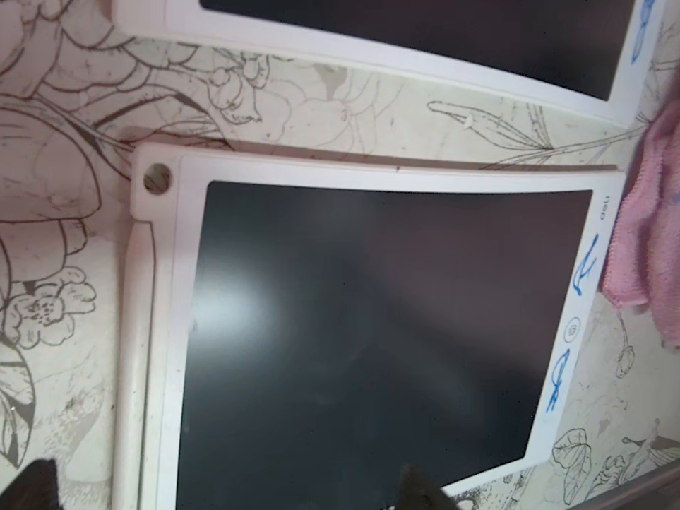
How far is the spot at pixel (504, 436) from where the picture was taken? Answer: It's roughly 28.4 centimetres from the lens.
Next, the distance between the spot at pixel (270, 159) and the spot at pixel (392, 378). Answer: Estimated: 11.1 centimetres.
the depth at the spot at pixel (270, 159)? Answer: It's about 14.6 centimetres away.
